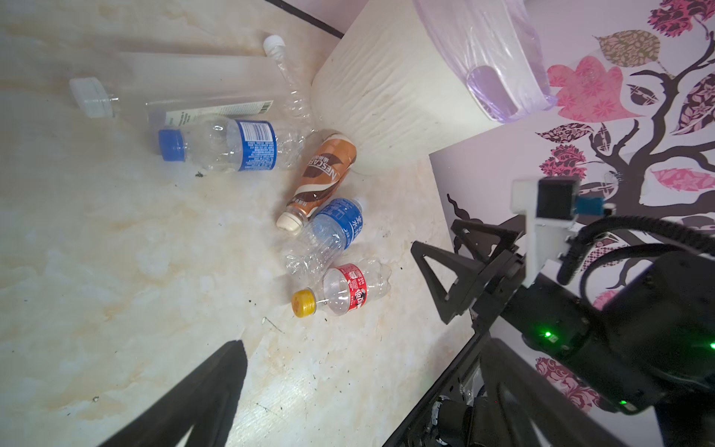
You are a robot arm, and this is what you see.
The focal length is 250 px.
Query: Where along the depth axis is the spot at x=223, y=212, counting from the camera, in cm? A rough figure will do. Don't use digits.
Result: thirty centimetres
Query: For the log: distance between the spot at x=363, y=47 and the spot at x=323, y=285, in cm? A rough figure will do. Don't use digits.
Result: thirty-one centimetres
Query: What's the camera depth reading for the spot at x=339, y=277, in cm? A rough figure will do. Don't use digits.
Result: thirty-four centimetres
Query: Length of the straight line joining the spot at x=339, y=277 and the spot at x=223, y=212, in cm? A rough figure will do. Don't use digits.
Result: sixteen centimetres
Query: From the camera, how far is the spot at x=363, y=47, in cm? A rough figure will do. Don't use digits.
Result: thirty-three centimetres
Query: Tell me how far into the scene the spot at x=323, y=285 sits, measured from the camera. Report lengths in cm. A rough figure will do. Don't use digits.
Result: thirty-five centimetres
Query: Is the spot at x=296, y=158 or the spot at x=298, y=311 the nearer one?
Result: the spot at x=298, y=311
Query: In the actual world, the spot at x=298, y=311 is how far from the spot at x=275, y=75, in cm? A rough figure will do. Don't use digits.
Result: twenty-nine centimetres
